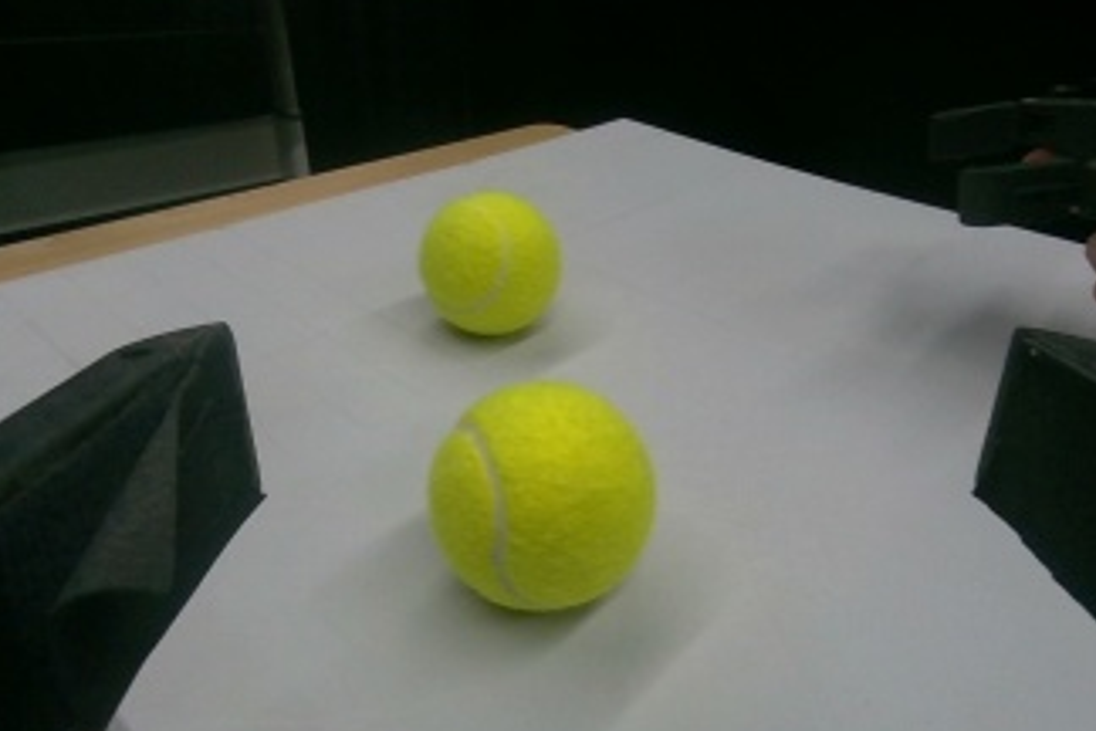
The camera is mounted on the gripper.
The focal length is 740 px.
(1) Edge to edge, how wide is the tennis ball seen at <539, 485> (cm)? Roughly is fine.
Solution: Approximately 6 cm.
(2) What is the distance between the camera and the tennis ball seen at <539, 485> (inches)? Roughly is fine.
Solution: About 7 in.
